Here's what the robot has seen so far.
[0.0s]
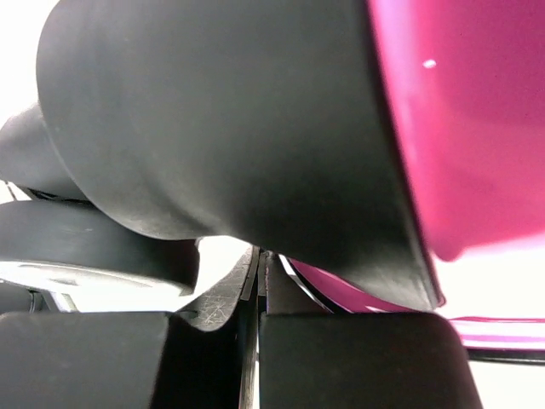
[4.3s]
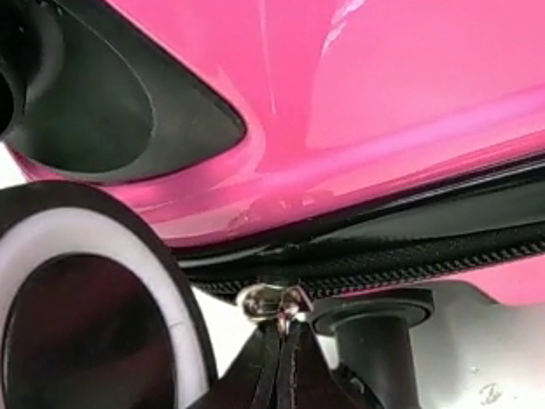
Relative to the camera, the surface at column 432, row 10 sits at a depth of twelve centimetres.
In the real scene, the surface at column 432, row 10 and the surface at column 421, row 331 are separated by sixteen centimetres, point to point.
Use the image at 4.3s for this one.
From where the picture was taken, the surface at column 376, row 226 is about seventeen centimetres away.
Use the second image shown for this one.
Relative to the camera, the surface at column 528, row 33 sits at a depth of twelve centimetres.
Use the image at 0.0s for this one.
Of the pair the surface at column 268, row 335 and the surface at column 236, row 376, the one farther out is the surface at column 236, row 376.
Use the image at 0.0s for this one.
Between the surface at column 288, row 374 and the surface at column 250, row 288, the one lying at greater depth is the surface at column 250, row 288.
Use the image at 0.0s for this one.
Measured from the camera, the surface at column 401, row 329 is three centimetres away.
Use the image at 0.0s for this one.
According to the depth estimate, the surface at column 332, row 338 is three centimetres from the camera.
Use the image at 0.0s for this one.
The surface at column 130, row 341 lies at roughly three centimetres from the camera.
